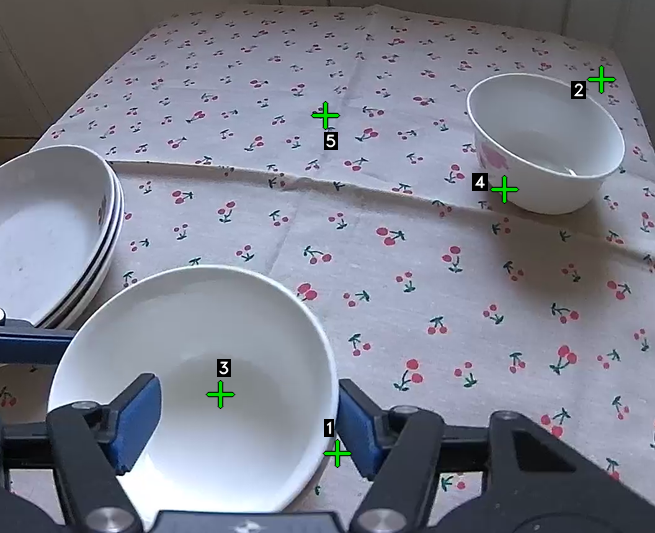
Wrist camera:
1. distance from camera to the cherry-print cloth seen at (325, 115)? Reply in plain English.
The camera sees the cherry-print cloth seen at (325, 115) at a depth of 35.9 centimeters.
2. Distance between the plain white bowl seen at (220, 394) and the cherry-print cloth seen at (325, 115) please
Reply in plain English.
A straight line from the plain white bowl seen at (220, 394) to the cherry-print cloth seen at (325, 115) would be 26.0 centimeters long.
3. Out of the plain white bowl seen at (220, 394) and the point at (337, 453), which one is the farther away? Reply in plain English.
Of the pair the plain white bowl seen at (220, 394) and the point at (337, 453), the one farther out is the point at (337, 453).
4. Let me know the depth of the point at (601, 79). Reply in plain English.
The picture puts the point at (601, 79) at a depth of 37.6 centimeters.
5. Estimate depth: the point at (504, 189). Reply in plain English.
Along the camera's viewing axis, the point at (504, 189) is 27.3 centimeters out.
